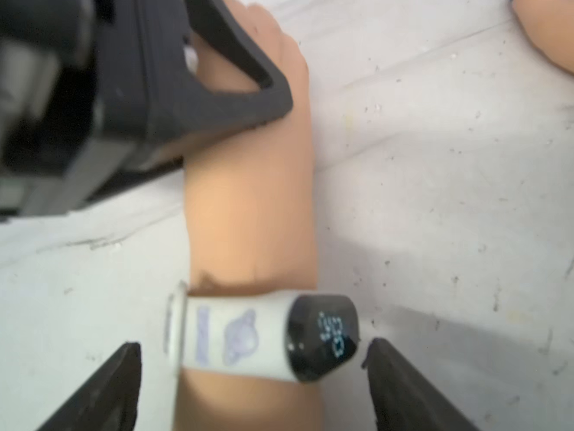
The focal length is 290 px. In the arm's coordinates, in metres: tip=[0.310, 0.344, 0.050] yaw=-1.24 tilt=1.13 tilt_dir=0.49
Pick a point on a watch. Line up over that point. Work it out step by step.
Watch: at (283, 334)
Spot straight below the gripper: (252, 357)
Gap right in the picture: about 0.016 m
Gap up in the picture: about 0.001 m
Picture right, in the arm's axes = (cos(yaw), sin(yaw)) = (cos(-1.24), sin(-1.24)) = (0.325, -0.946)
Picture up, in the arm's axes = (-sin(yaw), cos(yaw)) = (0.946, 0.325)
Move = gap right * picture right + gap up * picture up = 0.016 * (0.325, -0.946) + 0.001 * (0.946, 0.325) = (0.006, -0.015) m
New position = tip + move = (0.310, 0.344) + (0.006, -0.015) = (0.316, 0.329) m
Length of the move = sqrt(0.006^2 + (-0.015)^2) = 0.016 m
Already lined up (within 0.02 m)? 0.016 < 0.02, so yes
